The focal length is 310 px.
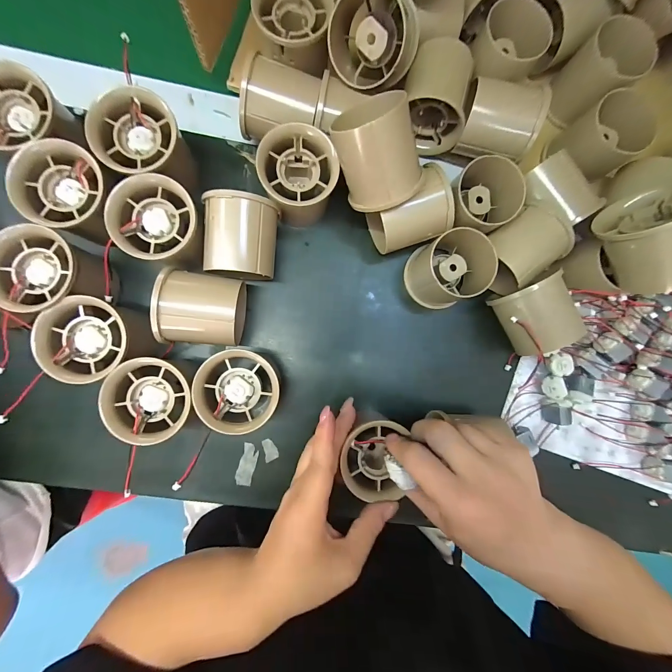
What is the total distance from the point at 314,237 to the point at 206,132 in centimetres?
12.4

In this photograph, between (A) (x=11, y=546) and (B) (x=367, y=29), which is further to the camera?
(A) (x=11, y=546)

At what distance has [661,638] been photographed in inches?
7.30

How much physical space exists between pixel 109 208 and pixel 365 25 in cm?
20.5

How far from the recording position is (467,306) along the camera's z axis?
0.899 feet

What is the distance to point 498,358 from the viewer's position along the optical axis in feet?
0.902

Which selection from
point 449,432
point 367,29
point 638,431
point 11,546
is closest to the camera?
point 449,432

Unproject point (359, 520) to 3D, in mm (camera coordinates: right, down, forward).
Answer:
(16, 122, 204)

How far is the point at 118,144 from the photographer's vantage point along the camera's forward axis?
0.208 meters

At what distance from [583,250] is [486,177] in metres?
0.095

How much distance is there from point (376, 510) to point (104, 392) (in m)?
0.194

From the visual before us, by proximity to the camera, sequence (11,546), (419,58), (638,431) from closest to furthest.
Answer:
(419,58), (638,431), (11,546)

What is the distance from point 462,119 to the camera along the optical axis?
22.8 cm

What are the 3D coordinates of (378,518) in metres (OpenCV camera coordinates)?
(0.028, 0.121, 0.204)

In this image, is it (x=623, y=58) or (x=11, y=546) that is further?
(x=11, y=546)

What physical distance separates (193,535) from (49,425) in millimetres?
221

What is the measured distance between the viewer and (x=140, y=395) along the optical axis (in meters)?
0.210

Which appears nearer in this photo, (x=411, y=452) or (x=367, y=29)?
(x=411, y=452)

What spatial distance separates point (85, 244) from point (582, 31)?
405 mm

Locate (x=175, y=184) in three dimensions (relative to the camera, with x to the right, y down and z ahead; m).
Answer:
(-0.105, -0.099, 0.202)

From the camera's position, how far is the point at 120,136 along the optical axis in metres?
0.208

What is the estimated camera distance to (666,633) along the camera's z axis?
0.189 m

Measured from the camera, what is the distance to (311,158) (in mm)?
219
